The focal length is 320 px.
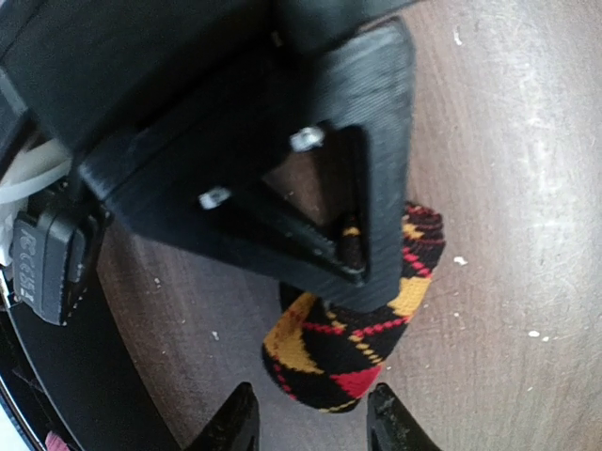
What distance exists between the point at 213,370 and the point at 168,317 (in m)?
0.04

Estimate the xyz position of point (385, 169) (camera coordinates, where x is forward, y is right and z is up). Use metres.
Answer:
(0.064, 0.016, 0.014)

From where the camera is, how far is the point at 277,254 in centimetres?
7.5

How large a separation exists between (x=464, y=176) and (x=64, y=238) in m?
0.13

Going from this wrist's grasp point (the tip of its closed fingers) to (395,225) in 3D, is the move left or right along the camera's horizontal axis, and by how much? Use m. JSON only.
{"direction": "right", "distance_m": 0.020}

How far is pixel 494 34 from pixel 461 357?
0.13 m

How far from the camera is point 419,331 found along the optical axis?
126 millimetres

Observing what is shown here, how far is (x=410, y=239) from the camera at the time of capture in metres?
0.09

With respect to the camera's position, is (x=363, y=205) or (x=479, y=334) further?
(x=479, y=334)

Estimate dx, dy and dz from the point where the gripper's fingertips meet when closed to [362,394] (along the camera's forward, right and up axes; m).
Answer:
(0.012, 0.019, -0.005)

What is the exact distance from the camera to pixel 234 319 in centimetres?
15.9

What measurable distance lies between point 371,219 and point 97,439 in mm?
239

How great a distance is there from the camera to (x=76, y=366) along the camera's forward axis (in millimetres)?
164

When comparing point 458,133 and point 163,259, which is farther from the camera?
point 163,259

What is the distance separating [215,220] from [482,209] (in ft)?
0.31

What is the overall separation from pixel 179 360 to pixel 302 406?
0.285 ft

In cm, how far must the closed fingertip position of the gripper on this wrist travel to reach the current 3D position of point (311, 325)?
2.5

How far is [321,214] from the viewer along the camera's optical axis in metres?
0.13

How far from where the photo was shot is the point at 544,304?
4.13 inches

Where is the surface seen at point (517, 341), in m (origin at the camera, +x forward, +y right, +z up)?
(0.112, 0.091, -0.046)

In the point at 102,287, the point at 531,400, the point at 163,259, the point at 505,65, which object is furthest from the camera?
the point at 102,287

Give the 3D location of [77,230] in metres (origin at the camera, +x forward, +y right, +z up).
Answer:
(0.072, -0.064, 0.001)

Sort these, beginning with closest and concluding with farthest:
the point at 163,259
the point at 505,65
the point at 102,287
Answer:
1. the point at 505,65
2. the point at 163,259
3. the point at 102,287

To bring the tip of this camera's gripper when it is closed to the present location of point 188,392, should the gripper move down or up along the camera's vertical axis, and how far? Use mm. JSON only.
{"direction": "down", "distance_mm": 57}

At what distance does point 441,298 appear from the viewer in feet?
0.39

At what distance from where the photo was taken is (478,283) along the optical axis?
0.11 m

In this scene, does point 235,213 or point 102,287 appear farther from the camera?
point 102,287
